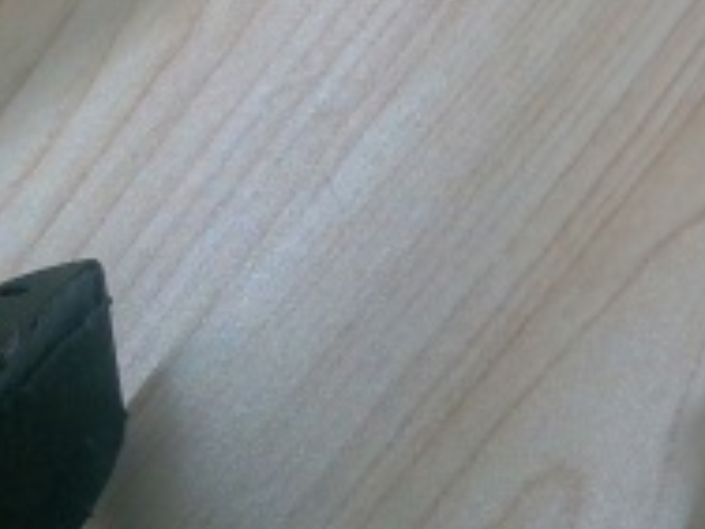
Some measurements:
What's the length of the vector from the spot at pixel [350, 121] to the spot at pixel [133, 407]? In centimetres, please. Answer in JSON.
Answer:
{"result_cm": 5.0}
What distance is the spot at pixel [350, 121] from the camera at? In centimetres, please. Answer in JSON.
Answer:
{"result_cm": 12.1}
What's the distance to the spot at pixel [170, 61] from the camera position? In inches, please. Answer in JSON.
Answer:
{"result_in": 5.0}
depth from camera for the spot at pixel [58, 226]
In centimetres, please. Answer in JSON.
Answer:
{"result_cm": 11.5}
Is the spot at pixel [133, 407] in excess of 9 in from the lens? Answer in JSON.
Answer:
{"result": false}
